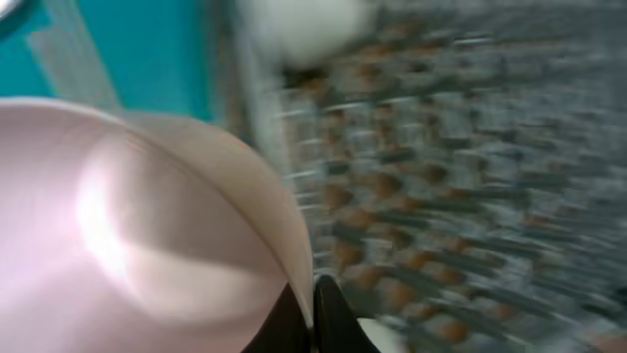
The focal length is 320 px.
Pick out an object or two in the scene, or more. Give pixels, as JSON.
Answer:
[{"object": "pale pink dish", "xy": [147, 226]}]

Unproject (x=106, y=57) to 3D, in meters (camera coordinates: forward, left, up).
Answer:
(0.237, 0.153, 0.089)

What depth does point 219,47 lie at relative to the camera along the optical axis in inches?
10.27

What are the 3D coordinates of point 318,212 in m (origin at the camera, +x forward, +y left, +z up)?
(0.280, -0.007, -0.032)

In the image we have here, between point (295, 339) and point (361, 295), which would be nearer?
point (295, 339)

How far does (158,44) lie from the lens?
249 millimetres

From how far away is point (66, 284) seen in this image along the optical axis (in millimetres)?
124

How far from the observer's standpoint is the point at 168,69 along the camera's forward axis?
9.85 inches

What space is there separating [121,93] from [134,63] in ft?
0.09

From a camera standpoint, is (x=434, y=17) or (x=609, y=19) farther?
(x=609, y=19)

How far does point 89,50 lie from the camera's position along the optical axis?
23.3 cm

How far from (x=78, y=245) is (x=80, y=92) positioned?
0.502 ft

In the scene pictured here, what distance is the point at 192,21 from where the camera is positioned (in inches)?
10.06

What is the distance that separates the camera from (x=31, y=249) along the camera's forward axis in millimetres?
118

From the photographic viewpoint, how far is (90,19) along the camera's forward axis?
0.771 feet

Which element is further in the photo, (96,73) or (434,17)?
(434,17)

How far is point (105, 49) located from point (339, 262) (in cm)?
25.3

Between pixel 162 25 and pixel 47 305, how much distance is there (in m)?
0.21
